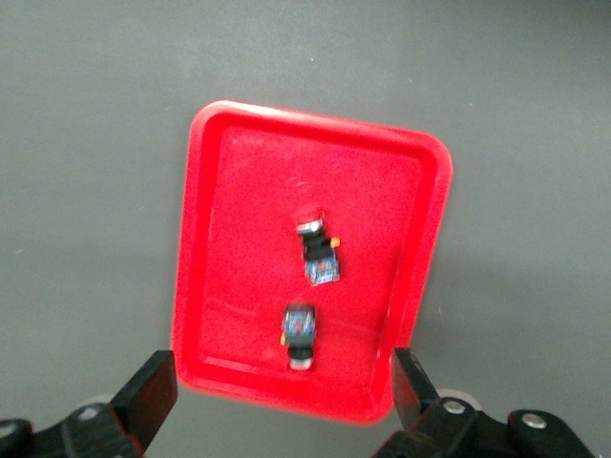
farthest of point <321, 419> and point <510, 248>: point <321, 419>
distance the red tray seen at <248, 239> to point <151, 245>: 11.8 cm
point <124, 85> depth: 39.9 cm
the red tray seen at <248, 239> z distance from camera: 42.3 cm
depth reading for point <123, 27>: 38.7 cm
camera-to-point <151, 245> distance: 43.4 cm
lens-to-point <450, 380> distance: 43.6 cm
